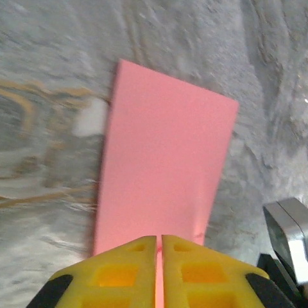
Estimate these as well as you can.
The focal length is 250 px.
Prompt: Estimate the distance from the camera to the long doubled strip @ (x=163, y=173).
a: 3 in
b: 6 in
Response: b

